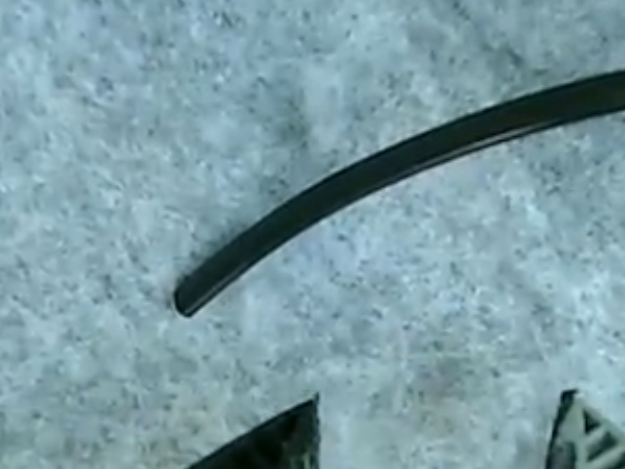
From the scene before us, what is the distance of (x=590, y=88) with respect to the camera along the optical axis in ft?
0.35

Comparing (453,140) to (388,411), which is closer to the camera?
(453,140)

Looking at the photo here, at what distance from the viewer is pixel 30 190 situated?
0.13 m

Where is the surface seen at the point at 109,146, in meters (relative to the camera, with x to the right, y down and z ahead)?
(-0.027, -0.012, 0.128)

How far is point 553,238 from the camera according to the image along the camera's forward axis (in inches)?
5.07

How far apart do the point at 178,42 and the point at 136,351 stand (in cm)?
4.5

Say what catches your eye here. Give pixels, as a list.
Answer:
- black cable [192,294]

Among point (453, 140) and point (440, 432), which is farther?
point (440, 432)

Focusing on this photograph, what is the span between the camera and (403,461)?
0.14 meters

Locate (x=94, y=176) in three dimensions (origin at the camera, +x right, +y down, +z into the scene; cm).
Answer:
(-2.9, -0.8, 13.0)

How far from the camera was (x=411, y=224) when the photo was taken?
0.13 metres

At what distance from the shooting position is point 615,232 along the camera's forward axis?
5.04 inches

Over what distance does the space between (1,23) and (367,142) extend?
4.9 centimetres

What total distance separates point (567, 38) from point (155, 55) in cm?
5.2

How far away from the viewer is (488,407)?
13.8 centimetres

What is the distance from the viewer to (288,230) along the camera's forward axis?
124 millimetres
